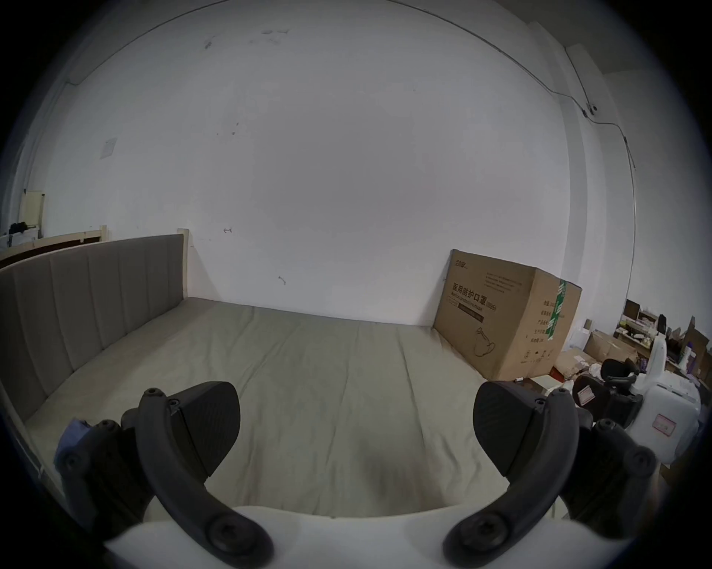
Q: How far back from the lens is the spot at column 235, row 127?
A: ~808 millimetres
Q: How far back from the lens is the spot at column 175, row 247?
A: ~798 millimetres
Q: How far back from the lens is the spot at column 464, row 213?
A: ~1111 millimetres
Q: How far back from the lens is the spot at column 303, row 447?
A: ~358 millimetres
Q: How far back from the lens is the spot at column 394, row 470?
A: ~330 millimetres
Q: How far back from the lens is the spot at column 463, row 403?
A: ~573 millimetres
